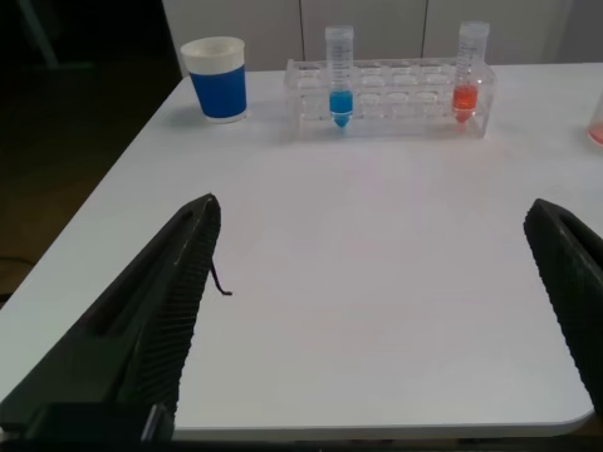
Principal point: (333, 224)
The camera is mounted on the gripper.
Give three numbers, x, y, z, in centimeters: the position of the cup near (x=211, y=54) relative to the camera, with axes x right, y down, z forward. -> (-14.4, -20.0, 47.5)
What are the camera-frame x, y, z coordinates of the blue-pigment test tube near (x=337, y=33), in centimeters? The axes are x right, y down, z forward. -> (0.3, -20.8, 44.0)
